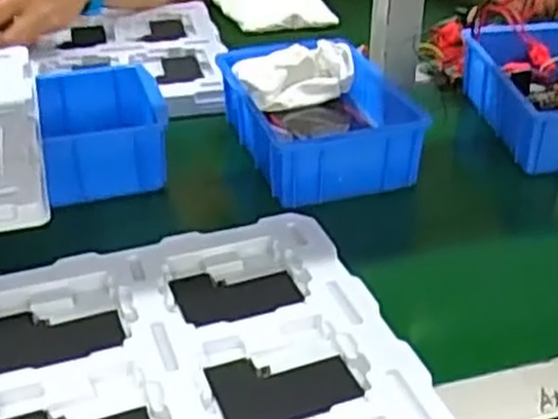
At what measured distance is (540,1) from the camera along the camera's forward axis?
36.76 inches

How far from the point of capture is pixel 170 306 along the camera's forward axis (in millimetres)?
511

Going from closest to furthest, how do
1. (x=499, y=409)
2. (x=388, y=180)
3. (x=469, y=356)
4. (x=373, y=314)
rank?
(x=499, y=409), (x=373, y=314), (x=388, y=180), (x=469, y=356)

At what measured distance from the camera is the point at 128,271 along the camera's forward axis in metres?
0.541

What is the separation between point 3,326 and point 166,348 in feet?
0.366

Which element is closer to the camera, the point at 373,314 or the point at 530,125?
the point at 373,314

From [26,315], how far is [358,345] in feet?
0.709

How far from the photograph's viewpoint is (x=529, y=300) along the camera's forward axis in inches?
30.13

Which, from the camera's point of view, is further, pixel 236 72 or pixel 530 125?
pixel 236 72

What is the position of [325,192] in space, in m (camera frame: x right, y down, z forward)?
(0.037, -0.013, 0.625)

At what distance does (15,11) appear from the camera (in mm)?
821

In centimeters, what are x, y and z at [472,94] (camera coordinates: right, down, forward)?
(19.3, -11.4, 77.8)

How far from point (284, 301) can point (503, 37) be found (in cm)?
43.8

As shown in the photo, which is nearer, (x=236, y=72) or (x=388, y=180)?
(x=388, y=180)

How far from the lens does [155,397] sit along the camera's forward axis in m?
0.441

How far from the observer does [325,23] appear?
38.02 inches

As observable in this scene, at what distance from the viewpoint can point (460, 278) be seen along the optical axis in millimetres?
792

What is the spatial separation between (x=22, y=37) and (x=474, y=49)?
461 mm

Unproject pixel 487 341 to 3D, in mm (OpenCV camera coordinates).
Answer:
(212, 134, 792)

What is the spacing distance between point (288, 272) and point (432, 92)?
1.228 ft

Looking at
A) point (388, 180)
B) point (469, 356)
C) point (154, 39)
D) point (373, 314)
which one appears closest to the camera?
point (373, 314)

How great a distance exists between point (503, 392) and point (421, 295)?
352 millimetres

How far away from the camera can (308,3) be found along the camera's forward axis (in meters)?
0.984
